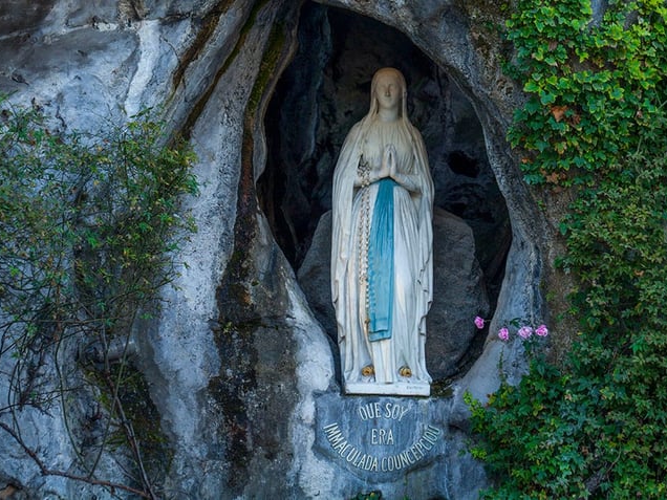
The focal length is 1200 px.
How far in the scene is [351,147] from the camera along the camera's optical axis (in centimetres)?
832

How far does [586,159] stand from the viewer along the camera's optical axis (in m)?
7.26

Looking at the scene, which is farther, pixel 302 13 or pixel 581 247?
pixel 302 13

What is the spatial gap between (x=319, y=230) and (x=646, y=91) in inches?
100

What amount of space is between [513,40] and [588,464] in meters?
2.60

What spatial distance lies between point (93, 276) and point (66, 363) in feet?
1.83

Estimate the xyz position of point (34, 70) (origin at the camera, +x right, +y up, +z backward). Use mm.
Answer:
(-1873, 1123, -7588)

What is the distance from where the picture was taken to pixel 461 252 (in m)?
8.44

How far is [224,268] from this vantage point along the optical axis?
8065 millimetres

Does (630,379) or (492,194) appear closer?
(630,379)

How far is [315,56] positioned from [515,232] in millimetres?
2320

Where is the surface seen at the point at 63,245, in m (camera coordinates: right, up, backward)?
(-1.57, 0.02, -7.04)

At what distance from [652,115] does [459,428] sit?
2308 millimetres

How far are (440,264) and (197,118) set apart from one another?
1.96m

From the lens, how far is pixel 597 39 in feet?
23.6

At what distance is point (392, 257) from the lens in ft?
26.1

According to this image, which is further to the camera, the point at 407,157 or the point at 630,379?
the point at 407,157

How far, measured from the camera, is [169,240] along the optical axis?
773 cm

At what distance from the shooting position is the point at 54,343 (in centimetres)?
713

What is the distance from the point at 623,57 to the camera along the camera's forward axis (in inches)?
284

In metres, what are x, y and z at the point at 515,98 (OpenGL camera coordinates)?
(1.14, 0.95, -7.49)
